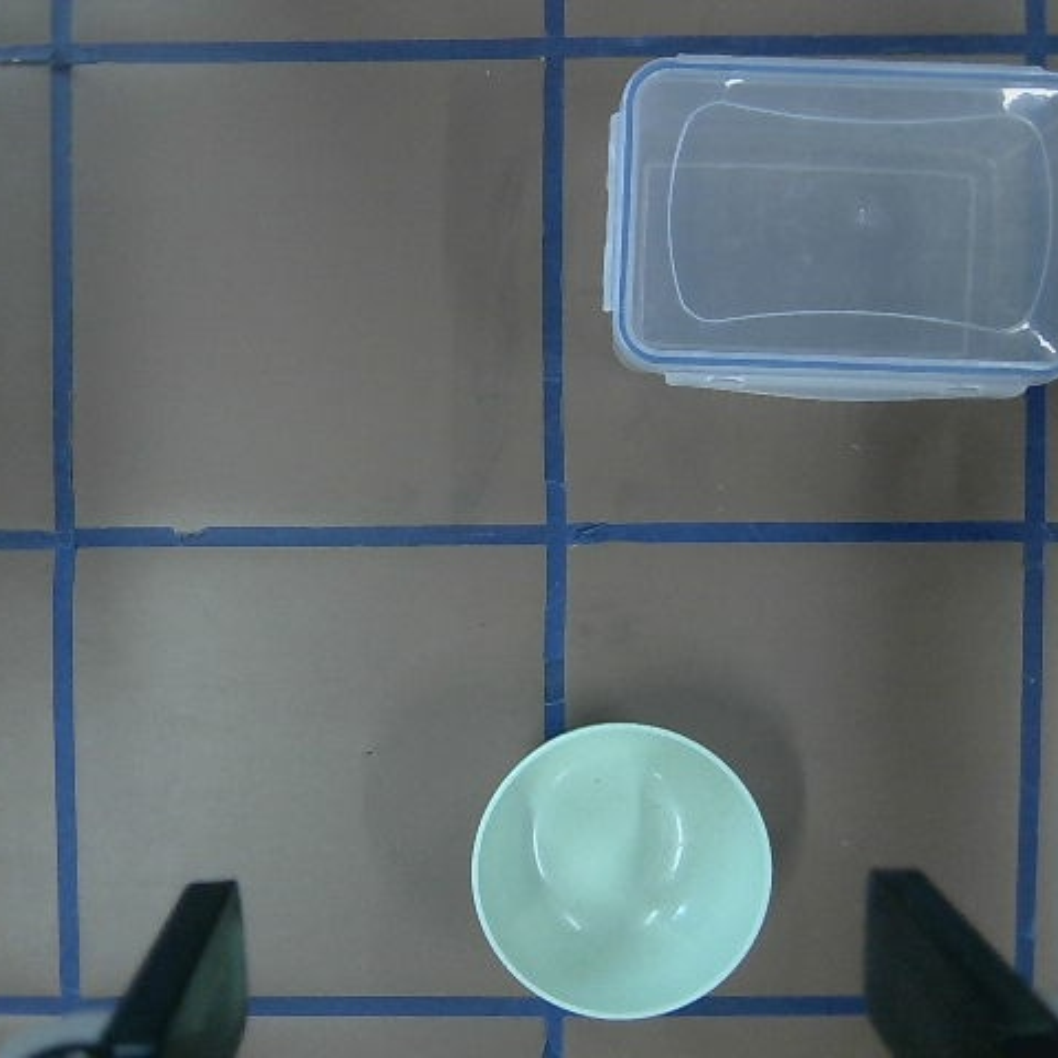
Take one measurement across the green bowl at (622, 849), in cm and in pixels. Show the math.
Real size ≈ 13.4 cm
Opposite edges: (472, 871), (770, 871)
Apparent size = 770 − 472 = 298 px
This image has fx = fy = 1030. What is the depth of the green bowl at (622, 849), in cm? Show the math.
Depth = focal length × real size / apparent size = 1030 × 13.4 / 298 = 46.3 cm
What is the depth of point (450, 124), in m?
0.50
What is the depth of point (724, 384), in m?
0.45
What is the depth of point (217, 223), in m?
0.50
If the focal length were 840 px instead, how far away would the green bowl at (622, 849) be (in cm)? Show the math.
Depth = focal length × real size / apparent size = 840 × 13.4 / 298 = 37.8 cm
